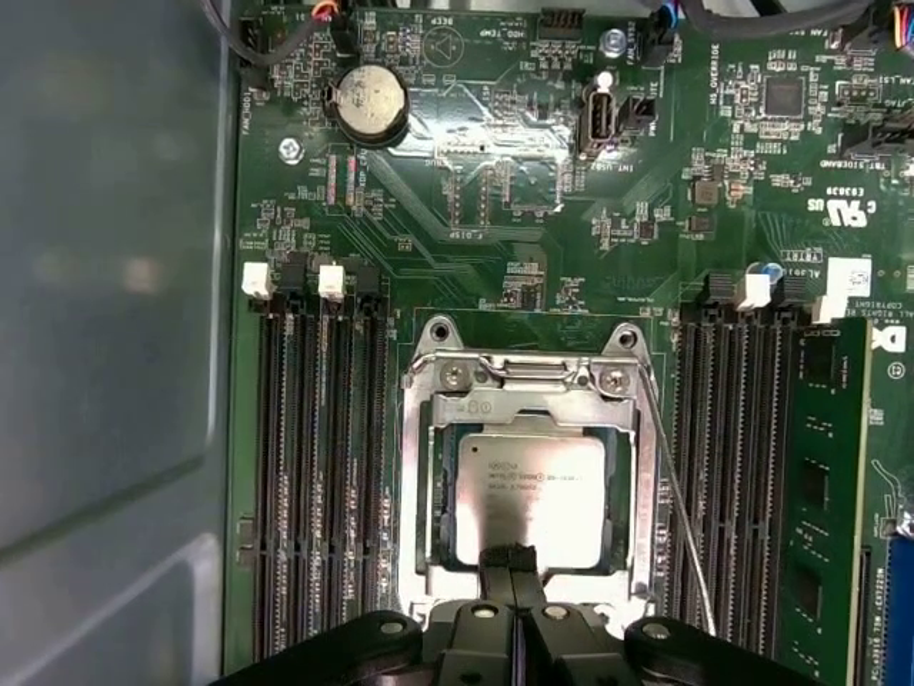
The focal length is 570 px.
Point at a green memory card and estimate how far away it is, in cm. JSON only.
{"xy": [821, 500], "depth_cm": 14.9}
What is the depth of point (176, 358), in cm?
14.2
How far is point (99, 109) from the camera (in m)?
0.109
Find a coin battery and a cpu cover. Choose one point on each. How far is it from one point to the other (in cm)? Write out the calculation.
Coin battery: pixel (367, 103), depth ≈ 16.2 cm
Cpu cover: pixel (416, 500), depth ≈ 16.8 cm
Difference across the image ≈ 11.6 cm
Depth difference = 16.8 - 16.2 = 0.6 cm
Straight-line distance = √(difference across the image² + depth difference²) = √(11.6² + 0.6²) = 11.6 cm
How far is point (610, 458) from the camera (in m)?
0.165
